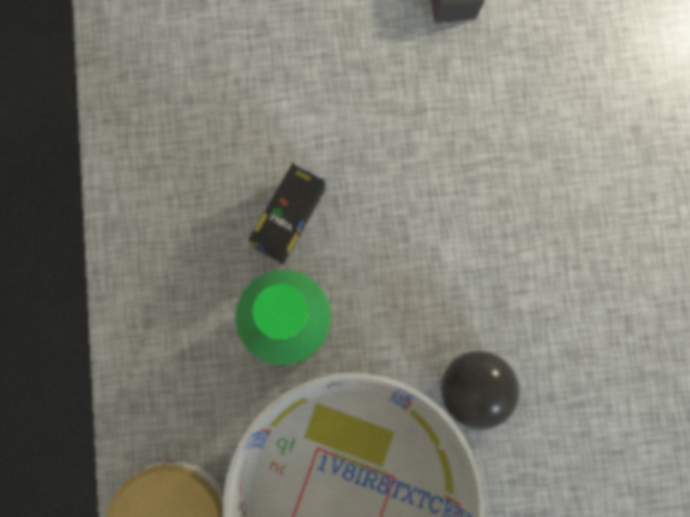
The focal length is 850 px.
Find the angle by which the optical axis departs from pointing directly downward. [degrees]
7 degrees
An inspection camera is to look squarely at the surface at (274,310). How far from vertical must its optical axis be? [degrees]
0 degrees
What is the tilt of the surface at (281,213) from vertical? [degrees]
90 degrees
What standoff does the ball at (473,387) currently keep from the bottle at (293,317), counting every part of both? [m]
0.09 m
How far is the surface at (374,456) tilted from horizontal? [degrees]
0 degrees
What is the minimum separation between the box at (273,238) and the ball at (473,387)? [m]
0.14 m
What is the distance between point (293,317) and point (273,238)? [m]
0.15 m
